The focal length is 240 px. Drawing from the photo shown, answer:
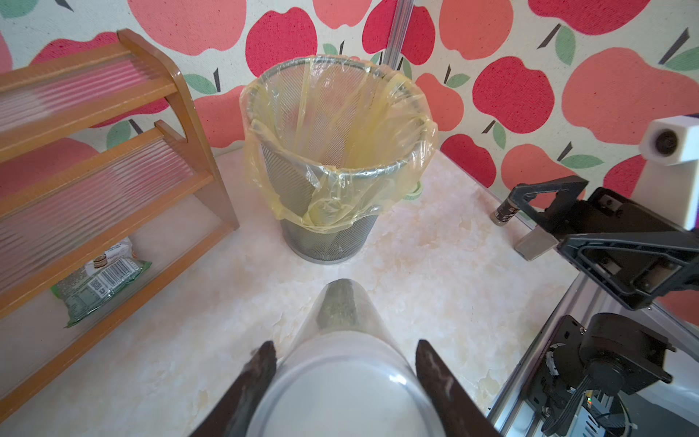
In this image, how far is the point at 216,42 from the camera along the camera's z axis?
0.476 m

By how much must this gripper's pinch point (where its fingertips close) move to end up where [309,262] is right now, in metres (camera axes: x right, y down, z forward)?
(-0.070, 0.038, 0.389)

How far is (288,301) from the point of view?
43.8cm

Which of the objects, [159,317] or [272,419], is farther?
[159,317]

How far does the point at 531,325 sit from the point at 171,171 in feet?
2.251

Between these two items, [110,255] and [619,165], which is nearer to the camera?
[110,255]

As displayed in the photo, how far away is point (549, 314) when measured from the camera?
0.489 m

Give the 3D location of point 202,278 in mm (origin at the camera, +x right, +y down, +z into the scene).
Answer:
(-257, 107, 439)

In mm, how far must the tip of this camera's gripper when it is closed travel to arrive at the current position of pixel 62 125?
295

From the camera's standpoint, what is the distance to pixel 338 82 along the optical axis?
40.0cm

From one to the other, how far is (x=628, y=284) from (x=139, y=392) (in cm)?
57.6

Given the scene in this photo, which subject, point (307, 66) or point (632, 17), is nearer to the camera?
point (307, 66)

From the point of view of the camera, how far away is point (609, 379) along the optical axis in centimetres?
32.7

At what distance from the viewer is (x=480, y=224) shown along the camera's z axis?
0.593 meters

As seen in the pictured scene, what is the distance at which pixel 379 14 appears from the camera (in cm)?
67.3

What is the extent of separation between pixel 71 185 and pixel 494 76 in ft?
2.728

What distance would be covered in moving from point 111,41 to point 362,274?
0.553m

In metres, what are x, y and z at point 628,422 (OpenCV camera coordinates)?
(0.438, 0.301, 0.377)

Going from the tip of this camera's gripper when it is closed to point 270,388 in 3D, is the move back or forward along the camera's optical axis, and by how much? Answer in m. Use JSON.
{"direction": "back", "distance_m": 0.022}

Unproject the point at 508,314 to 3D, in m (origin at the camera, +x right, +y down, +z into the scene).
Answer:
(0.321, 0.185, 0.478)

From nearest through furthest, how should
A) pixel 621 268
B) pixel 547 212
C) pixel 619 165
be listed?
pixel 621 268
pixel 547 212
pixel 619 165

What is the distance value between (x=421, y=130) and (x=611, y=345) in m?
0.372

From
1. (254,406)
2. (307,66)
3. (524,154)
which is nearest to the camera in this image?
(254,406)

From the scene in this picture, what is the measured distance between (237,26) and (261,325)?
0.533 meters

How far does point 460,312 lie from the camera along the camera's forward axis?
18.43 inches

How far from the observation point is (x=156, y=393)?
1.136 ft

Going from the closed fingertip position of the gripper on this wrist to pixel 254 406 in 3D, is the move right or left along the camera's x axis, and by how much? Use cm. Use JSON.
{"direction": "left", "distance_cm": 2.6}
